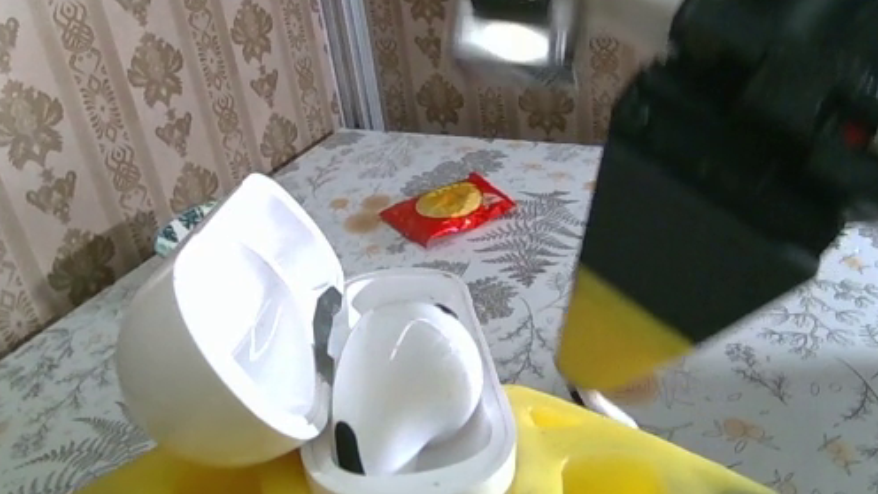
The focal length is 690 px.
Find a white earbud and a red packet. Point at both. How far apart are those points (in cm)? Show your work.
White earbud: pixel (408, 374), depth ≈ 6.5 cm
Red packet: pixel (455, 208), depth ≈ 62.1 cm
Offset in the image plane ≈ 4.8 cm
Depth offset = 62.1 − 6.5 = 55.6 cm
Total distance = √(offset in the image plane² + depth offset²) = √(4.8² + 55.6²) = 55.8 cm
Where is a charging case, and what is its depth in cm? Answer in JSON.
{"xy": [223, 383], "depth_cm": 5.5}
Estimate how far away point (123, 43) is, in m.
0.634
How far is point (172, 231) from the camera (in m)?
0.589
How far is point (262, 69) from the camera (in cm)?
79.5
